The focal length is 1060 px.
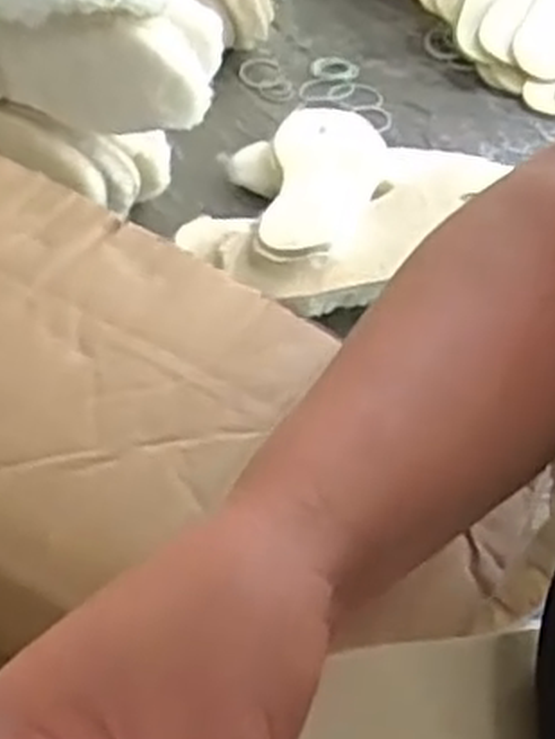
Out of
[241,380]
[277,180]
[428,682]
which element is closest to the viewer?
[428,682]

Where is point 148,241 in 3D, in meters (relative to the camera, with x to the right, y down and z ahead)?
(-0.055, -0.055, 0.468)

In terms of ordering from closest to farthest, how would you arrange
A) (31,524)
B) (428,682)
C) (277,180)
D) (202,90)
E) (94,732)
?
(94,732) → (428,682) → (31,524) → (202,90) → (277,180)

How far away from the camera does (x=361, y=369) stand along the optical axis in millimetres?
315

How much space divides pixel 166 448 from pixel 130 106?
483 millimetres

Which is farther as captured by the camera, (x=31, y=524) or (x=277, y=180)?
(x=277, y=180)

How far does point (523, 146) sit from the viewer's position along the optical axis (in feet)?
3.338

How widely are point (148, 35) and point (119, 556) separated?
0.506m

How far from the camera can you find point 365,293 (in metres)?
0.818

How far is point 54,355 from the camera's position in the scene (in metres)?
0.425

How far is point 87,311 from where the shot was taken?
1.436 feet

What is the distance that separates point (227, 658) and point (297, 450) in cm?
6.3

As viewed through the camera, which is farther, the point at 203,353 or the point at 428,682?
the point at 203,353

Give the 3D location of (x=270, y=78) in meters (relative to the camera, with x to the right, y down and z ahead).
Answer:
(-0.006, -0.300, 1.100)

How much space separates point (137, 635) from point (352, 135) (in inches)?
30.54

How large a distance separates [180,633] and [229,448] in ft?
0.522

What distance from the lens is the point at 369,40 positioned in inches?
45.84

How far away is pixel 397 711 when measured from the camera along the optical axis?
0.317 meters

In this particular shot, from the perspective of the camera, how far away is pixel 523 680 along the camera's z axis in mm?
351

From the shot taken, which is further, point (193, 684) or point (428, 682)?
point (428, 682)

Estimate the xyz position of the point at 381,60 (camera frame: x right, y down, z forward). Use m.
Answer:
(0.113, -0.332, 1.133)

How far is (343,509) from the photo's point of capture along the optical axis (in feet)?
0.922

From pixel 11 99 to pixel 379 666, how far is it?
0.639 m
